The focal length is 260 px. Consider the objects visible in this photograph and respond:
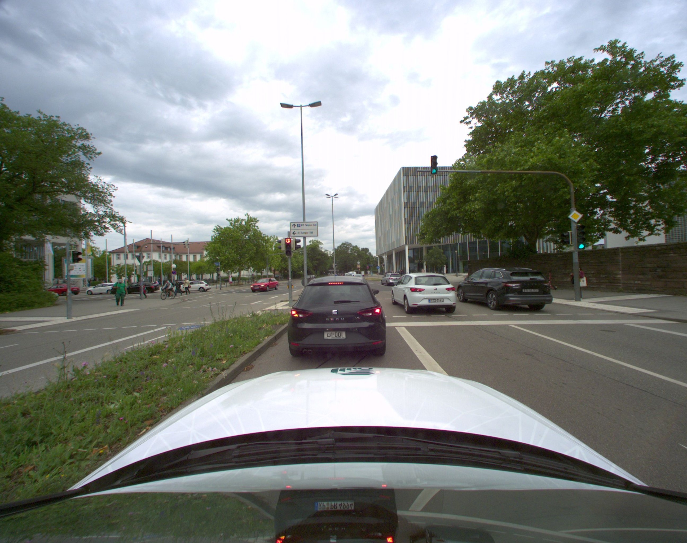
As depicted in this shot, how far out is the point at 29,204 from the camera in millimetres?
21173

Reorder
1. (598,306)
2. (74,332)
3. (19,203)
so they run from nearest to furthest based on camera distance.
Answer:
(74,332), (598,306), (19,203)

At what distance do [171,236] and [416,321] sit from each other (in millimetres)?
54434

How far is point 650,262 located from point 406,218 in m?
55.5

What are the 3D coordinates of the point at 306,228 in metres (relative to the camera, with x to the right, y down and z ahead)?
(-2.65, -2.59, 16.18)

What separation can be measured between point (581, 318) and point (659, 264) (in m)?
8.05

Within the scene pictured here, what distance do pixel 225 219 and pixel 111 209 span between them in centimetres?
1886

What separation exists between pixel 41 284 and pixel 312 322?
2642 centimetres

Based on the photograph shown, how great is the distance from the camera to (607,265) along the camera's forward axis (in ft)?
44.8

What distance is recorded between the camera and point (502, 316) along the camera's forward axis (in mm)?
8340

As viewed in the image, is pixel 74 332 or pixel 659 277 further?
pixel 659 277

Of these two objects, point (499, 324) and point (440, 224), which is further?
point (440, 224)

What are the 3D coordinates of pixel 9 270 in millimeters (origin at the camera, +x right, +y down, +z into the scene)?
(-20434, 38, 15508)

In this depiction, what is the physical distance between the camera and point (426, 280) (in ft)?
27.8

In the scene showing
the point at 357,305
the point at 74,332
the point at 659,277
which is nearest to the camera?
the point at 357,305

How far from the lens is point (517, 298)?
8.53 metres

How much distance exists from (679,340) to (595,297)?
8386 millimetres

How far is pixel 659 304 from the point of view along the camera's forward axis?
9466 mm

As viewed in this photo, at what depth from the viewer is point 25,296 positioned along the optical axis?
1529cm

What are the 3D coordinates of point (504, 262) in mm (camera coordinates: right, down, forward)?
(12938, -652, 21281)

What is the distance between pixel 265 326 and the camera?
684cm

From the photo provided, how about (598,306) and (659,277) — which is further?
(659,277)

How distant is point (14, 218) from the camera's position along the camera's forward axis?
1877 cm
